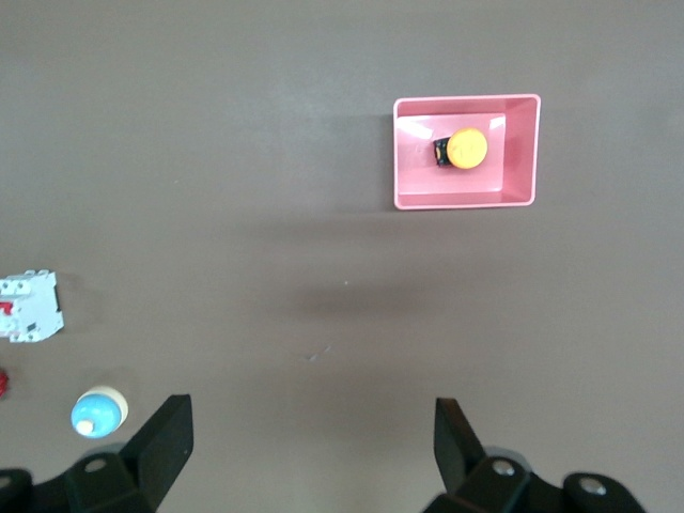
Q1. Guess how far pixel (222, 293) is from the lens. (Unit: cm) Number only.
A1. 52.0

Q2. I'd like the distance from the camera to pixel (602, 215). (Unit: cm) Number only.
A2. 49.6

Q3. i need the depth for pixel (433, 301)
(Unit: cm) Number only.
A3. 52.1

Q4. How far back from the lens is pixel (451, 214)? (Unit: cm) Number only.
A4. 49.7

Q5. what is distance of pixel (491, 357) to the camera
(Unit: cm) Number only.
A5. 53.7

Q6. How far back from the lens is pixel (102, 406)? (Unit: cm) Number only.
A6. 52.1

